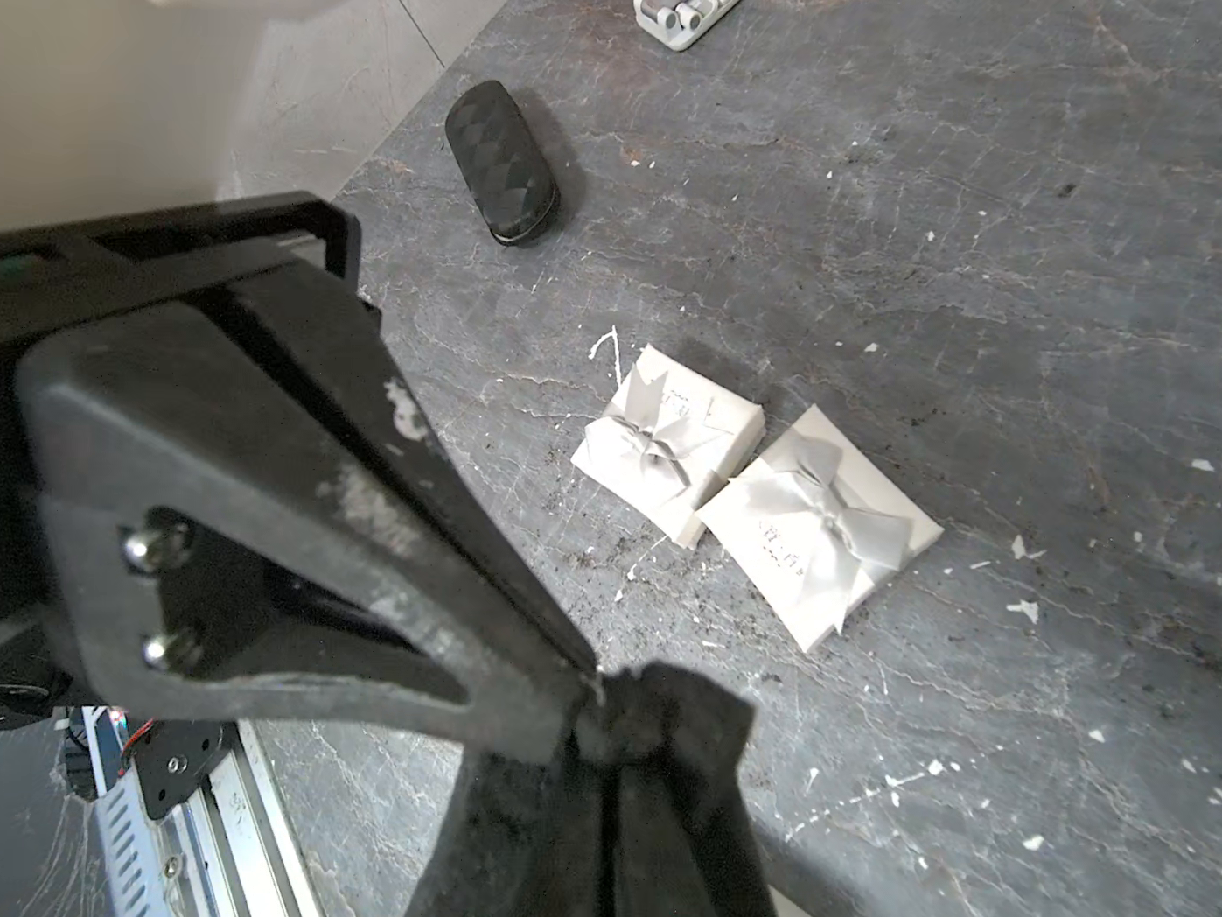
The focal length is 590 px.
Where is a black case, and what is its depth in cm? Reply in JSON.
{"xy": [499, 157], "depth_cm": 42.0}
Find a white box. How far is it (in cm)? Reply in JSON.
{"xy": [779, 525], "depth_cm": 25.7}
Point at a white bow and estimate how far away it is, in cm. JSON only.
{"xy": [861, 536], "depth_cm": 24.2}
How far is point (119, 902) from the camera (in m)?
0.364
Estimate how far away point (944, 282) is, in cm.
30.7
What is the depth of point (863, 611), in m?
0.269
